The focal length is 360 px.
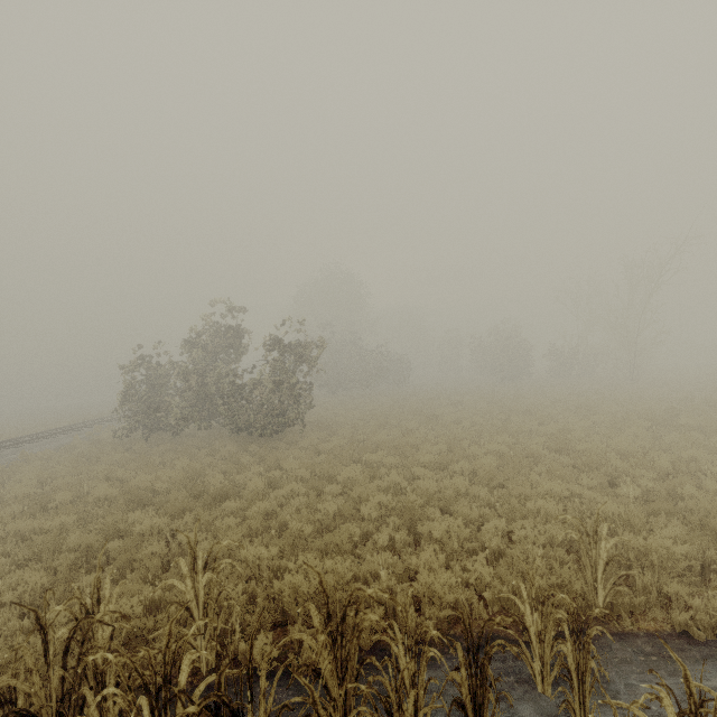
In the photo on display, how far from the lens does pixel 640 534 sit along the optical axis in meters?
5.97

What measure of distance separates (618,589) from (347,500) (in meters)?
5.35

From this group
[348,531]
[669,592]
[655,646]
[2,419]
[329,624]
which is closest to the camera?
[329,624]

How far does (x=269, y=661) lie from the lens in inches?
169

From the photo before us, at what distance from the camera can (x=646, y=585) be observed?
495cm

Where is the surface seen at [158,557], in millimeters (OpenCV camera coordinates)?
(-3765, 3744, 6750)

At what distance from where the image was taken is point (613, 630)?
15.0 ft

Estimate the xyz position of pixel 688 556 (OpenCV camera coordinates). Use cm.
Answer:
(484, 290, 526)

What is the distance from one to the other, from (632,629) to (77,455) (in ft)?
63.8

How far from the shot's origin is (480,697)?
3027 millimetres

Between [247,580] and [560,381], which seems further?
[560,381]

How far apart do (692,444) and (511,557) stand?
30.9 ft

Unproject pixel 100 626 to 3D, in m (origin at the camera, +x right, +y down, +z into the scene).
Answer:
(-2.60, 2.70, 3.60)

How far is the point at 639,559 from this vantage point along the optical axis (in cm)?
558

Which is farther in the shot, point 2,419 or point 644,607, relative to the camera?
point 2,419

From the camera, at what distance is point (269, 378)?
1564 cm

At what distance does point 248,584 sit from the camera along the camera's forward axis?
5.51m

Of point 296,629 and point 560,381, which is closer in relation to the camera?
point 296,629

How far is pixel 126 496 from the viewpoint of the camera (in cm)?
955

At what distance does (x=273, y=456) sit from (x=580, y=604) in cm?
974

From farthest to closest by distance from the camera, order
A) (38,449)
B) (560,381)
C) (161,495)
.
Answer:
(560,381) → (38,449) → (161,495)

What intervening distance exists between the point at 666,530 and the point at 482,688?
496 cm
